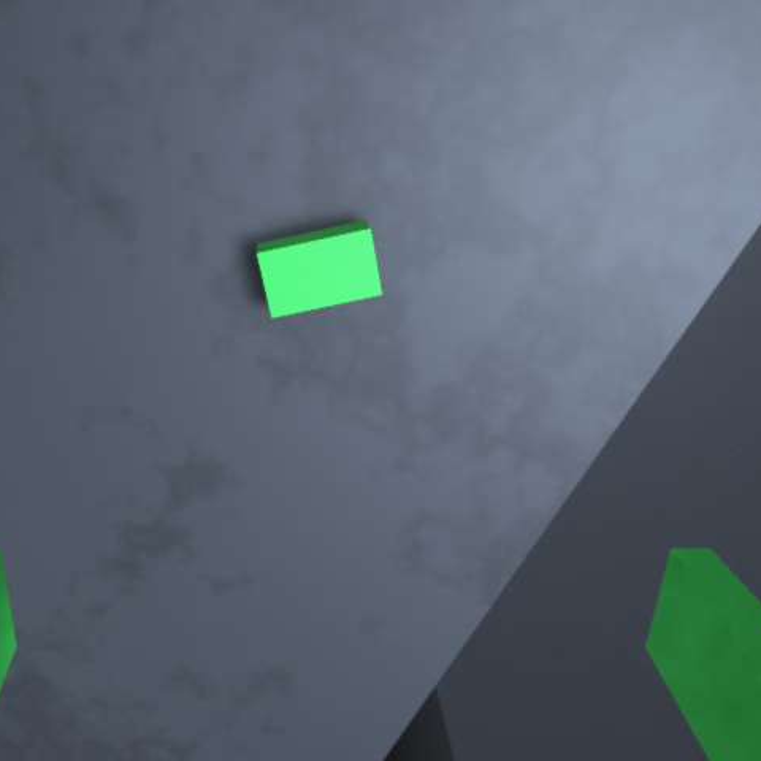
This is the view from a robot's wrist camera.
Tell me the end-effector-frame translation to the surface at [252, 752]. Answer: 17 millimetres left, 303 millimetres down and 236 millimetres forward to reach the surface at [252, 752].
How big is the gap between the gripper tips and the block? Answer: Approximately 230 millimetres.
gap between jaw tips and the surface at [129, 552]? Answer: I estimate 303 millimetres.
